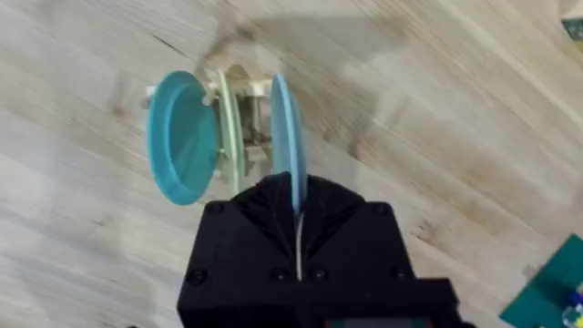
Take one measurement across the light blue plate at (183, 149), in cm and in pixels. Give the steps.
Actual size ≈ 10.9 cm
Edge pixels: (182, 71), (182, 204)
Size in the image = 204 - 71 = 133 px
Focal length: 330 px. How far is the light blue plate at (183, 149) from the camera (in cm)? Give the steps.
Distance = focal length · actual size / size in the image = 330 · 10.9 / 133 = 27.0 cm
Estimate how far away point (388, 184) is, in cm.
40.3
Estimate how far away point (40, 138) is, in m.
0.334
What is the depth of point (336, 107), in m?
0.365
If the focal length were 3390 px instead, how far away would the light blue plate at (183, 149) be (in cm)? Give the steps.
Distance = focal length · actual size / size in the image = 3390 · 10.9 / 133 = 277.8 cm
